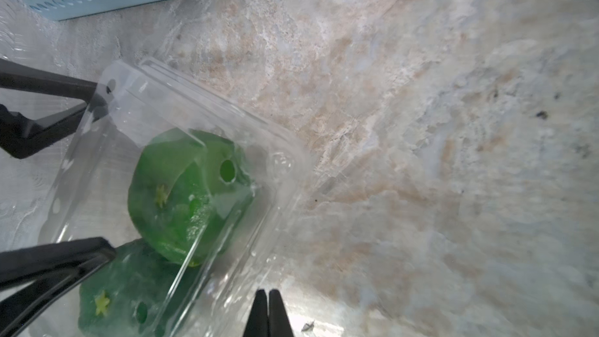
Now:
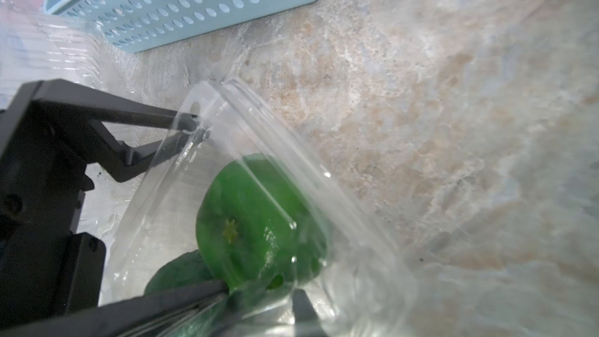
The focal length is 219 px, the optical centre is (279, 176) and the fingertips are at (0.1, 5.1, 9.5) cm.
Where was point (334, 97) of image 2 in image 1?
[254, 71]
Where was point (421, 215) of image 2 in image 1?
[316, 166]
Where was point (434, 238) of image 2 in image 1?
[324, 182]
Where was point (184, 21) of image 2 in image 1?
out of view
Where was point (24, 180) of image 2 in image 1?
out of view
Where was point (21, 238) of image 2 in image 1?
out of view
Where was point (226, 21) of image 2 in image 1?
out of view
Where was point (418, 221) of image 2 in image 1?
[314, 170]
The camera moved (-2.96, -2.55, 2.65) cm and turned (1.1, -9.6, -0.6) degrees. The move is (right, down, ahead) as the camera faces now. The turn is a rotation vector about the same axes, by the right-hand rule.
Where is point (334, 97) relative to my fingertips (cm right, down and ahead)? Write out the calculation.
In image 1: (254, 71)
Lens distortion: small
With the camera's turn undone = (254, 71) rotated by (-1.1, 9.6, 0.6) degrees = (292, 77)
Disparity in x = 292 - 334 = -42 px
Pixels from centre = 292 - 279 = 13 px
Depth = (focal length * move right - pixels from centre * move ahead) / disparity = (219 * (-2.96) - 13 * 2.65) / (-42) = (-648.24 - 34.45) / (-42) = -682.69 / (-42) = 16.3 cm
Right of the camera ~ 4.1 cm
Down from the camera ~ -5.5 cm
From the fingertips = (right, down, depth) - fingertips = (4.1, -5.5, 16.3) - (0.1, 5.1, 9.5) = (4.0, -10.6, 6.8) cm
Between the fingers? no
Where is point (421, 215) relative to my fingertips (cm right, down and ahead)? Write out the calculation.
In image 1: (316, 166)
Lens distortion: small
With the camera's turn undone = (316, 166) rotated by (-1.1, 9.6, 0.6) degrees = (355, 170)
Disparity in x = 355 - 421 = -66 px
Pixels from centre = 355 - 279 = 76 px
Depth = (focal length * move right - pixels from centre * move ahead) / disparity = (219 * (-2.96) - 76 * 2.65) / (-66) = (-648.24 - 201.4) / (-66) = -849.64 / (-66) = 12.9 cm
Right of the camera ~ 8.4 cm
Down from the camera ~ 2.1 cm
From the fingertips = (right, down, depth) - fingertips = (8.4, 2.1, 12.9) - (0.1, 5.1, 9.5) = (8.3, -3.0, 3.4) cm
Between the fingers? no
